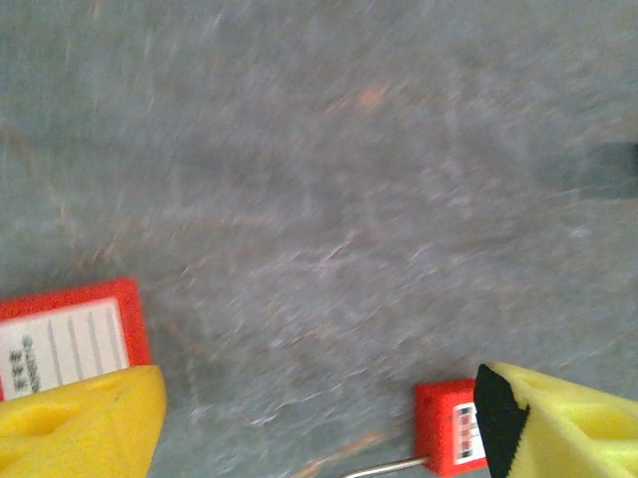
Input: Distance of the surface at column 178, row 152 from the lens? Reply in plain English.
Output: The surface at column 178, row 152 is at a depth of 15cm.
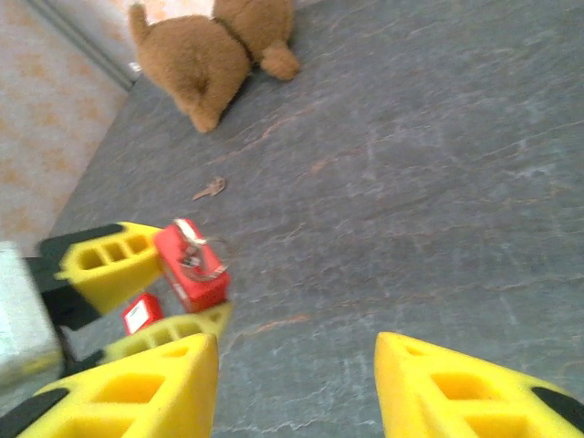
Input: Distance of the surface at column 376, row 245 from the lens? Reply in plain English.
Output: The surface at column 376, row 245 is at a depth of 32cm.
